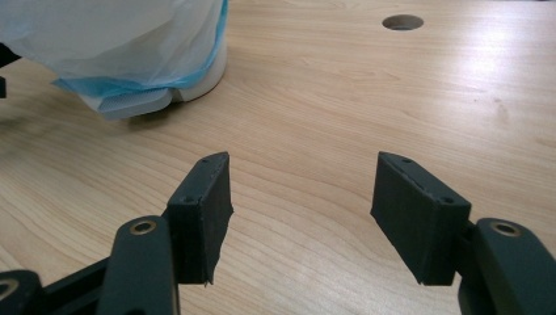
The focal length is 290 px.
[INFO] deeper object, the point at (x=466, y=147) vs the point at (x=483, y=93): the point at (x=483, y=93)
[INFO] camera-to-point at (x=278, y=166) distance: 0.223 meters
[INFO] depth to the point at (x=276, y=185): 0.210 meters
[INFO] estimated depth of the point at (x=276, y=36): 0.387 meters
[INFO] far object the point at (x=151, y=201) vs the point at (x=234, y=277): the point at (x=151, y=201)
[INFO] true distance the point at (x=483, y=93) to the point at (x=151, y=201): 0.290 meters
